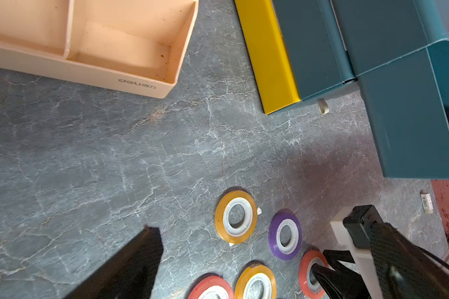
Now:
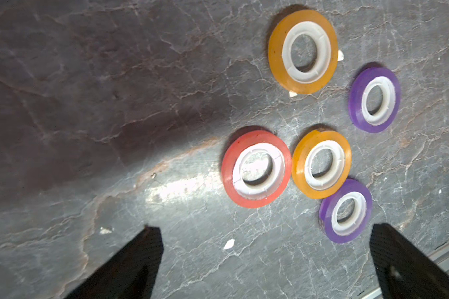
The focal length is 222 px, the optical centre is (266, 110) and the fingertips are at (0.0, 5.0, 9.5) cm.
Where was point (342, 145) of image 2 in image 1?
[268, 275]
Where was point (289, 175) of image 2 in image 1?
out of view
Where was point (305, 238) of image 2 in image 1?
out of view
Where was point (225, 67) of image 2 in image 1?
[188, 236]
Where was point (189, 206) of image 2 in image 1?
out of view
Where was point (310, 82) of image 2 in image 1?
[242, 234]
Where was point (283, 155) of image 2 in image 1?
[227, 293]
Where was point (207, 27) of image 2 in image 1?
[177, 213]
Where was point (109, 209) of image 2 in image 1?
out of view
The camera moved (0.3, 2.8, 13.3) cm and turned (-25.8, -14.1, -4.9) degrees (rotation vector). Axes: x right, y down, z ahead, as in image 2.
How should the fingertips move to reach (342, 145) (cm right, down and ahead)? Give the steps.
In image 1: (268, 275)
Lens distortion: small, but non-square pixels can throw off triangulation
Depth by eye ≈ 18.1 cm
Right of the camera ≈ 6.2 cm
Down from the camera ≈ 2.7 cm
From the fingertips = (right, down, depth) − fingertips = (6.2, 2.7, 18.1) − (0.0, 5.0, 9.5) = (6.2, -2.3, 8.6) cm
Between the fingers? no
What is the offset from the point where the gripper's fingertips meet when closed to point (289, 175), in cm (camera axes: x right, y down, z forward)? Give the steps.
In image 1: out of view, so can't triangulate
Depth by eye ≈ 16.7 cm
Right of the camera ≈ 1.7 cm
Down from the camera ≈ 4.6 cm
From the fingertips = (right, down, depth) − fingertips = (1.7, 4.6, 16.7) − (0.0, 5.0, 9.5) = (1.7, -0.4, 7.2) cm
Between the fingers? no
